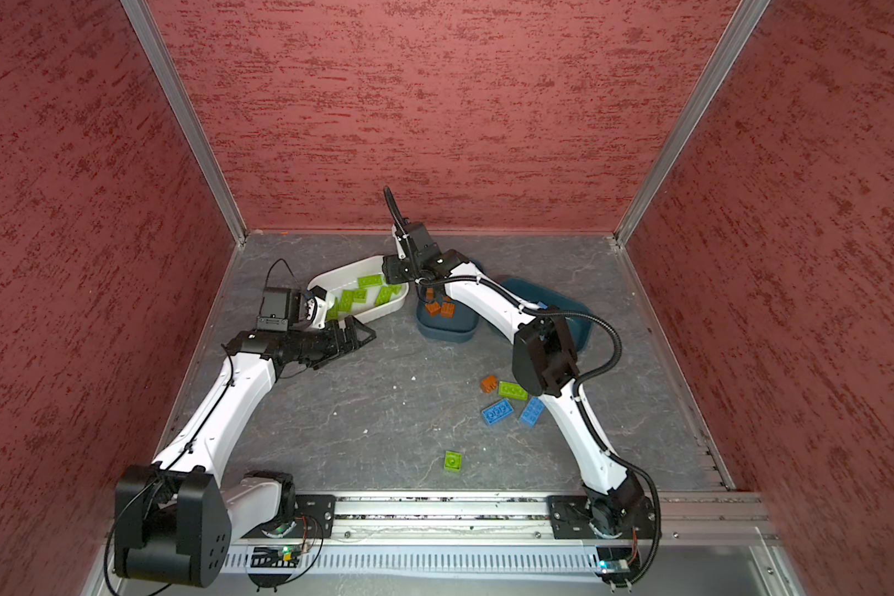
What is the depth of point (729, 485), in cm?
84.5
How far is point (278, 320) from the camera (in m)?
0.648
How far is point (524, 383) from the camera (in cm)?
66.1
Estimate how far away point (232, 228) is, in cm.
123.8
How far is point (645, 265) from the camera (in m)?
1.191
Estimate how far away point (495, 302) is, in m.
0.671
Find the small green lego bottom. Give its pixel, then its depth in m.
(453, 460), 0.834 m
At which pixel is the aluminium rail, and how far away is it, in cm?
(687, 518), 76.9 cm
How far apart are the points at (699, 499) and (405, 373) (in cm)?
64.2
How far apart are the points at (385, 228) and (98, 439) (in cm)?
86.3
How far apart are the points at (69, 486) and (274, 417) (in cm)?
34.2
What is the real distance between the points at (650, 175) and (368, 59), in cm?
81.5
